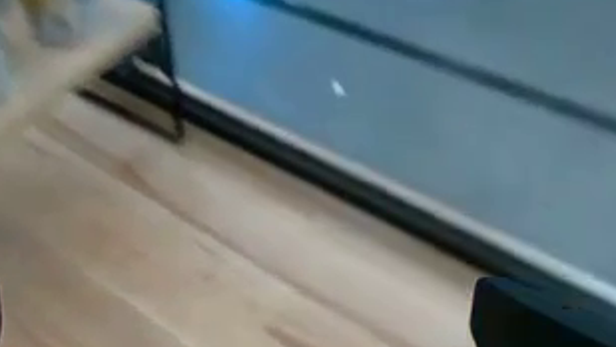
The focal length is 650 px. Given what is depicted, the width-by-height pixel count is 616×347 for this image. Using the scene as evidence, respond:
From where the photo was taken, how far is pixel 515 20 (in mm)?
2293

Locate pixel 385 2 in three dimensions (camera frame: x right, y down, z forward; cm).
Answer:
(25.9, -59.7, 236.1)

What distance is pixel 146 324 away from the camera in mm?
477

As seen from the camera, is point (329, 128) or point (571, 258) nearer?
point (571, 258)

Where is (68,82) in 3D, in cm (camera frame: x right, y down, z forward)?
(-17.3, -6.6, 44.7)

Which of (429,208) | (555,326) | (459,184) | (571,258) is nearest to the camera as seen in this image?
(555,326)

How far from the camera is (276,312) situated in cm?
49.2

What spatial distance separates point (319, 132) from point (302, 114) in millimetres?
93

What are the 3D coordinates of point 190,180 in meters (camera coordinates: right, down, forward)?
(-0.108, 0.006, 0.579)

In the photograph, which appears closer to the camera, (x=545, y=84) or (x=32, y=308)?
(x=32, y=308)

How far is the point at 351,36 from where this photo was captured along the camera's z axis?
2.219 meters

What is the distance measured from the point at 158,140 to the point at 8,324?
0.226 m

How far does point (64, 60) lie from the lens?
1.501ft

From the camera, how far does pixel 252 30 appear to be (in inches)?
87.70

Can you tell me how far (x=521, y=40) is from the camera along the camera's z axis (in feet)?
7.265

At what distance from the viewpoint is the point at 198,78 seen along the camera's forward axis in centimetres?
204.4

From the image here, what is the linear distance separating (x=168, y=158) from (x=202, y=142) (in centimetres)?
3.7

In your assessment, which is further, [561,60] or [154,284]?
[561,60]

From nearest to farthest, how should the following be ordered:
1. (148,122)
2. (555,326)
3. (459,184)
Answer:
(555,326) < (148,122) < (459,184)

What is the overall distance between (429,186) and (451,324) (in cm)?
129.7

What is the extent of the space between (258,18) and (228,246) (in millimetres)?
1857

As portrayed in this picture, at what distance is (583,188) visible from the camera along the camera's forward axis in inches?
70.42

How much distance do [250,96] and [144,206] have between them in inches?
57.75
